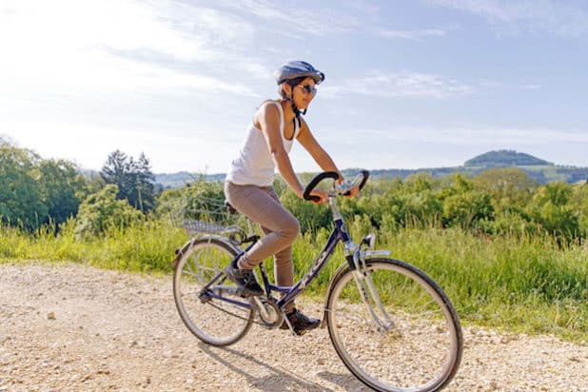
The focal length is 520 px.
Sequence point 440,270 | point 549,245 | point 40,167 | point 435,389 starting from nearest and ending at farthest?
point 435,389
point 440,270
point 549,245
point 40,167

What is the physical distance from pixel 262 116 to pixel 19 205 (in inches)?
1723

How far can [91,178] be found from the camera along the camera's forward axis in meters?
75.9

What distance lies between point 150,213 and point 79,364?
567 centimetres

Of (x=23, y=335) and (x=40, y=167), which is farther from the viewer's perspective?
(x=40, y=167)

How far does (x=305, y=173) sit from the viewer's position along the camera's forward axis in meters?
15.7

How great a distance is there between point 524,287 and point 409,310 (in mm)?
1742

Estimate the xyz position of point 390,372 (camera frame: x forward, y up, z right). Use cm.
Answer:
(364, -123, 67)

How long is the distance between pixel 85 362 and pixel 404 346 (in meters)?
2.35

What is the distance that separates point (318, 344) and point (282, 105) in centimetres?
199

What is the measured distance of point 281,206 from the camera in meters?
3.53

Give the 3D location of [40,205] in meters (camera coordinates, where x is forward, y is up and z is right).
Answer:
(42.56, -0.74, -20.67)

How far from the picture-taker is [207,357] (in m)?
4.03

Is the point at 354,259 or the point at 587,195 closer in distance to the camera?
the point at 354,259

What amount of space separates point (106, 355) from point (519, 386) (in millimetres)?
3003

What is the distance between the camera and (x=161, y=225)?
27.9 ft

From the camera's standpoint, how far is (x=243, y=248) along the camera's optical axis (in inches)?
162

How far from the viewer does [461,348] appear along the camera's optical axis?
10.2 feet

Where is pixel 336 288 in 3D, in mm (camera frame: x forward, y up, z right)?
(3492, -620, 283)

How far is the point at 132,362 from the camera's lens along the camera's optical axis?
12.7 feet

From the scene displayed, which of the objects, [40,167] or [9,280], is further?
[40,167]

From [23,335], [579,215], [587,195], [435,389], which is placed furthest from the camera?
[587,195]

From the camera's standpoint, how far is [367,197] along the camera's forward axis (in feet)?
85.4
